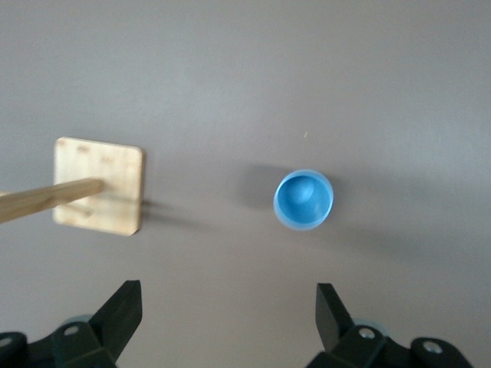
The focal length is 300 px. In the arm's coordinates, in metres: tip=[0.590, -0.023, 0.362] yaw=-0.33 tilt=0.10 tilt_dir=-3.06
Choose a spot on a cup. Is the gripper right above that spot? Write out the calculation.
Cup: at (304, 199)
Spot straight below the gripper: (261, 196)
Error right in the picture ≈ 0.075 m
Error up in the picture ≈ -0.005 m
Picture right, in the arm's axes = (cos(yaw), sin(yaw)) = (cos(-0.33), sin(-0.33)) = (0.946, -0.324)
Picture up, in the arm's axes = (-sin(yaw), cos(yaw)) = (0.324, 0.946)
Move = error right × picture right + error up × picture up = 0.075 × (0.946, -0.324) + (-0.005) × (0.324, 0.946) = (0.069, -0.029) m
New position = tip + move = (0.590, -0.023) + (0.069, -0.029) = (0.659, -0.052) m
Distance to move = √(0.069² + (-0.029)²) = 0.075 m
Lined up (within 0.02 m)? 0.075 ≥ 0.02, so no
